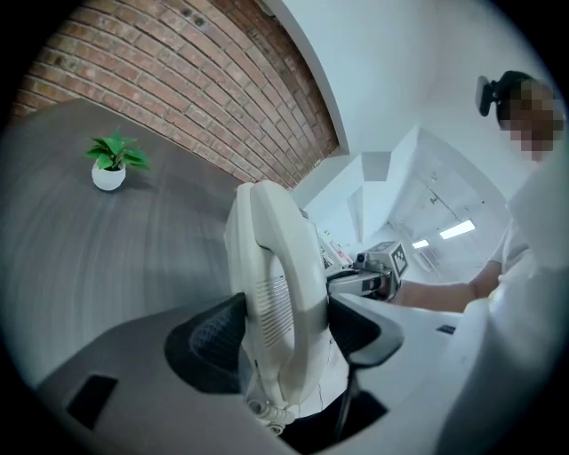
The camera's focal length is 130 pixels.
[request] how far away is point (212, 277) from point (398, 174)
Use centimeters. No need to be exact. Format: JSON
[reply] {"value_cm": 263}
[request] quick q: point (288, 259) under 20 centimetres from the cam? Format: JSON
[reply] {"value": true}
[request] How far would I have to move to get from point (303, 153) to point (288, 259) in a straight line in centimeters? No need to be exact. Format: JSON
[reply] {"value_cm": 93}
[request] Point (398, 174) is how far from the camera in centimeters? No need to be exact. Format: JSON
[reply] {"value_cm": 169}
